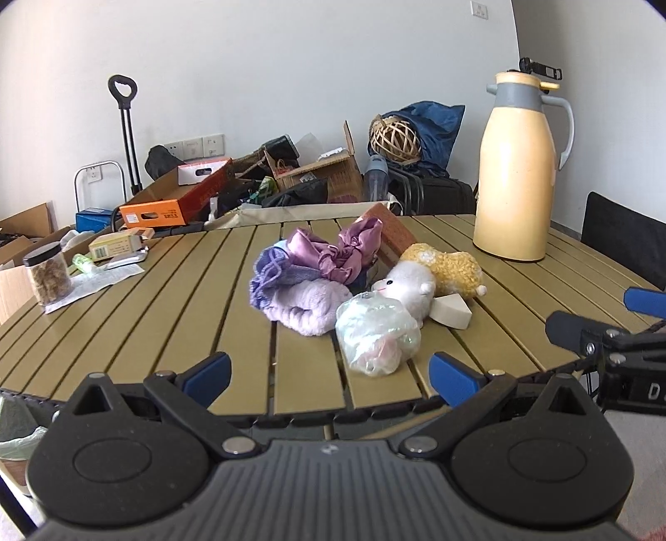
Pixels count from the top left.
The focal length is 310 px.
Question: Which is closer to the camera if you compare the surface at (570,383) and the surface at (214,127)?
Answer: The surface at (570,383) is closer to the camera.

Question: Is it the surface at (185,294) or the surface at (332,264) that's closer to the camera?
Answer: The surface at (332,264) is nearer.

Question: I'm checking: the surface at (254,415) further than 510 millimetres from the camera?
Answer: no

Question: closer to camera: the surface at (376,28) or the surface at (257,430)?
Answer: That would be the surface at (257,430).

